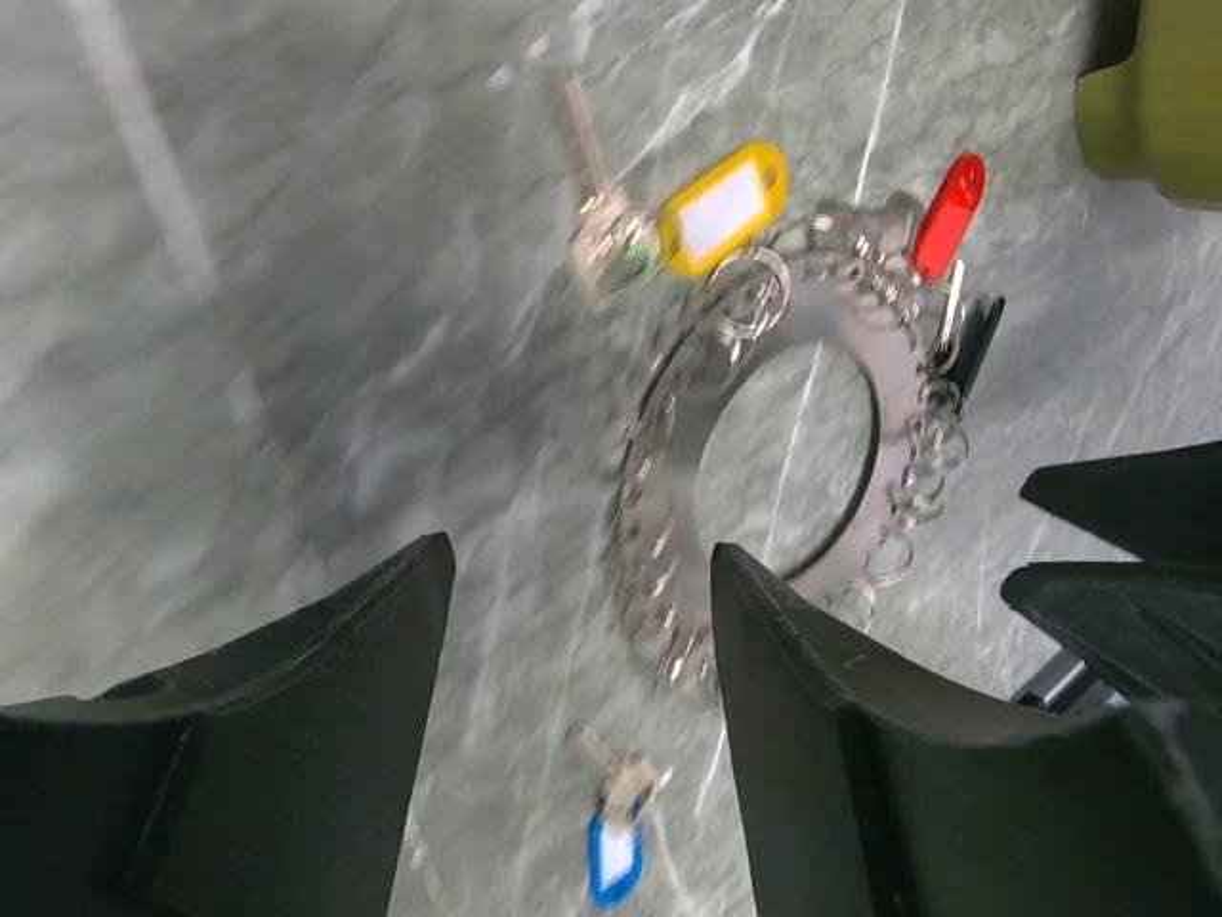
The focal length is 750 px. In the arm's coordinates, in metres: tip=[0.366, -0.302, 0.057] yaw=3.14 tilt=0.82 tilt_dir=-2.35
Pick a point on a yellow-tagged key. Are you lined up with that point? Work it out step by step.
Yellow-tagged key: pixel (711, 218)
Where the gripper would land if lowered straight down: (475, 487)
Error right in the picture ≈ 0.069 m
Error up in the picture ≈ 0.063 m
Picture right, in the arm's axes = (cos(yaw), sin(yaw)) = (cos(3.14), sin(3.14)) = (-1.000, 0.002)
Picture up, in the arm's axes = (-sin(yaw), cos(yaw)) = (-0.002, -1.000)
Move = error right × picture right + error up × picture up = 0.069 × (-1.000, 0.002) + 0.063 × (-0.002, -1.000) = (-0.069, -0.063) m
Target = tip + move = (0.366, -0.302) + (-0.069, -0.063) = (0.297, -0.365) m
Length of the move = √((-0.069)² + (-0.063)²) = 0.093 m
Lined up (within 0.02 m)? 0.093 ≥ 0.02, so no
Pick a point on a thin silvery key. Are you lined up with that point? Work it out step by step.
Thin silvery key: pixel (617, 249)
Where the gripper would land if lowered straight down: (475, 487)
Error right in the picture ≈ 0.041 m
Error up in the picture ≈ 0.056 m
Picture right, in the arm's axes = (cos(yaw), sin(yaw)) = (cos(3.14), sin(3.14)) = (-1.000, 0.002)
Picture up, in the arm's axes = (-sin(yaw), cos(yaw)) = (-0.002, -1.000)
Move = error right × picture right + error up × picture up = 0.041 × (-1.000, 0.002) + 0.056 × (-0.002, -1.000) = (-0.041, -0.056) m
Target = tip + move = (0.366, -0.302) + (-0.041, -0.056) = (0.325, -0.358) m
Length of the move = √((-0.041)² + (-0.056)²) = 0.069 m
Lined up (within 0.02 m)? 0.069 ≥ 0.02, so no
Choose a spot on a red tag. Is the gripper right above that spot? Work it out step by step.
Red tag: pixel (957, 201)
Where the gripper would land if lowered straight down: (475, 487)
Error right in the picture ≈ 0.184 m
Error up in the picture ≈ 0.069 m
Picture right, in the arm's axes = (cos(yaw), sin(yaw)) = (cos(3.14), sin(3.14)) = (-1.000, 0.002)
Picture up, in the arm's axes = (-sin(yaw), cos(yaw)) = (-0.002, -1.000)
Move = error right × picture right + error up × picture up = 0.184 × (-1.000, 0.002) + 0.069 × (-0.002, -1.000) = (-0.184, -0.069) m
Target = tip + move = (0.366, -0.302) + (-0.184, -0.069) = (0.182, -0.371) m
Length of the move = √((-0.184)² + (-0.069)²) = 0.197 m
Lined up (within 0.02 m)? 0.197 ≥ 0.02, so no
